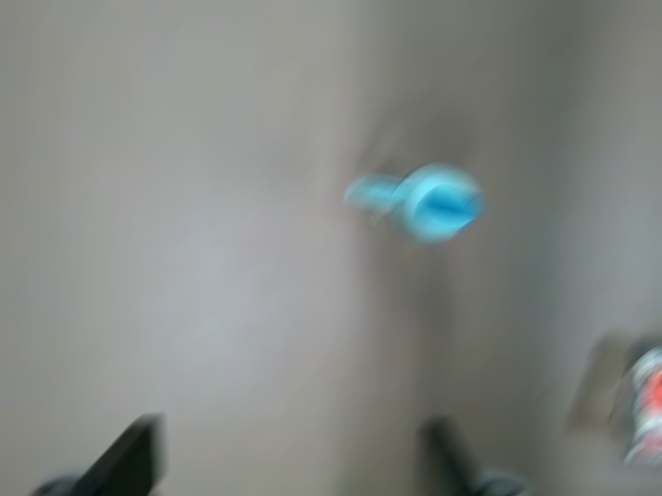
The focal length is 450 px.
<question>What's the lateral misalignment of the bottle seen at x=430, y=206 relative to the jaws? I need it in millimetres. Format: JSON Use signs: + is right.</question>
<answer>{"right_mm": 107}</answer>
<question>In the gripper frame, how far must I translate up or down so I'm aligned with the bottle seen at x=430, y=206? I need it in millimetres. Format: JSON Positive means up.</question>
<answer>{"up_mm": 88}</answer>
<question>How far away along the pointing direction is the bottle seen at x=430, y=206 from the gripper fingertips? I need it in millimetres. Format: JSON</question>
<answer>{"result_mm": 264}</answer>
